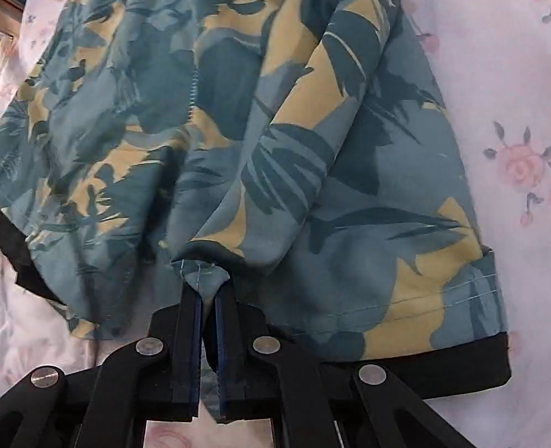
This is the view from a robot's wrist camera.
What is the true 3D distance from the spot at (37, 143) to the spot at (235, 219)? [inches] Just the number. 9.5
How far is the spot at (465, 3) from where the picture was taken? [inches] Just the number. 5.3
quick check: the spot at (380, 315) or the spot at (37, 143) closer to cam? spot at (380, 315)
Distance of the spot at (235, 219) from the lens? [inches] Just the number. 5.0
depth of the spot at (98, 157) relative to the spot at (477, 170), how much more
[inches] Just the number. 2.9
